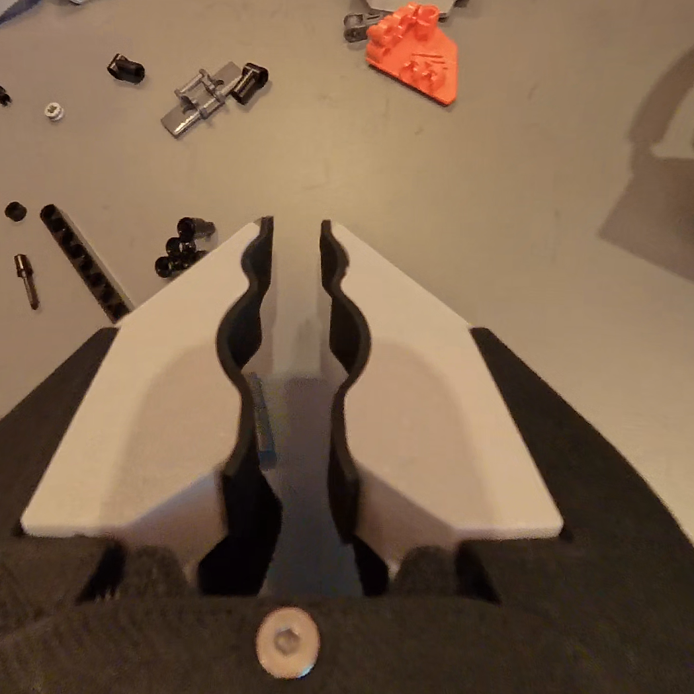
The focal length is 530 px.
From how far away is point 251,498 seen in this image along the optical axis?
15.9 cm

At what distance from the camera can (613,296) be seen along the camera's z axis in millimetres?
160

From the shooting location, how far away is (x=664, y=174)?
0.544ft

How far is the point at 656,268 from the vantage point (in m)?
0.160

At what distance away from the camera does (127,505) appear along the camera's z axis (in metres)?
0.066

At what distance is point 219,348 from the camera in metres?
0.088

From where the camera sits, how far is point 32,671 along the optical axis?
0.049 metres

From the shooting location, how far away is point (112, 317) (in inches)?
6.99
